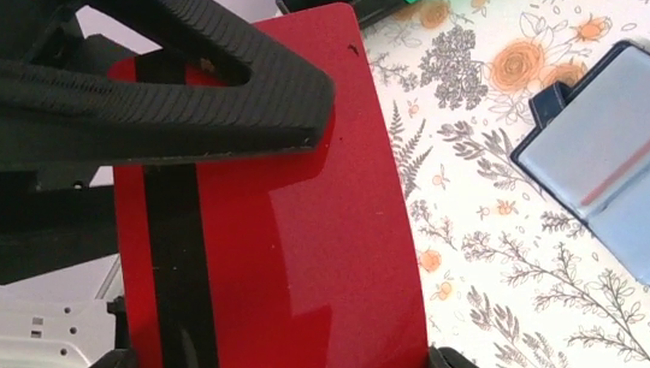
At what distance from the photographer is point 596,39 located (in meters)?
0.371

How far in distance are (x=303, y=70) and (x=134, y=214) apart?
4.1 cm

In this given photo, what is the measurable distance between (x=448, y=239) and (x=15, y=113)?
1.207ft

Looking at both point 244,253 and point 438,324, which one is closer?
point 244,253

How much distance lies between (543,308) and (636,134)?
0.399 feet

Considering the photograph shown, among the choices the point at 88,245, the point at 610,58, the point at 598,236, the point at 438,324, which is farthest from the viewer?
the point at 438,324

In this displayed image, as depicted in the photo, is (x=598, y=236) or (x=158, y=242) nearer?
(x=158, y=242)

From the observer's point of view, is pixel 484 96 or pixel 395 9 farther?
pixel 395 9

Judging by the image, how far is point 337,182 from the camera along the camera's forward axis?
94mm

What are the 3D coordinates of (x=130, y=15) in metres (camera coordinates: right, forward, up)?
(-0.040, 0.102, 0.034)

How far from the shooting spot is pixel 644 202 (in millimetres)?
304

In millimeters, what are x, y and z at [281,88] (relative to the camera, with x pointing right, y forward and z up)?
(-8, 93, 17)

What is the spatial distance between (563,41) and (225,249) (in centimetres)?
36.9

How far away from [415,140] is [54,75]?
1.304 feet

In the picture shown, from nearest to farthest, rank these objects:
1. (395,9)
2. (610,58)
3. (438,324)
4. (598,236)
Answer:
1. (598,236)
2. (610,58)
3. (438,324)
4. (395,9)

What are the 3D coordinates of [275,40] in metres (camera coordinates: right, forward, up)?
(-0.010, 0.099, 0.027)

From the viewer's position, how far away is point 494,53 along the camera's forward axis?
16.72 inches

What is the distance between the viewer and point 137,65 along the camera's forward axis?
10.4 cm

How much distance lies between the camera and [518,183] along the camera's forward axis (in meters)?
0.383

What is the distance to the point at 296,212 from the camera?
92 millimetres

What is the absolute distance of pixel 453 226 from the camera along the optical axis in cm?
40.9

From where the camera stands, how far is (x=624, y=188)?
32.2cm

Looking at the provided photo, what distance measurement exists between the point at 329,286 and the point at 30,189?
63 millimetres
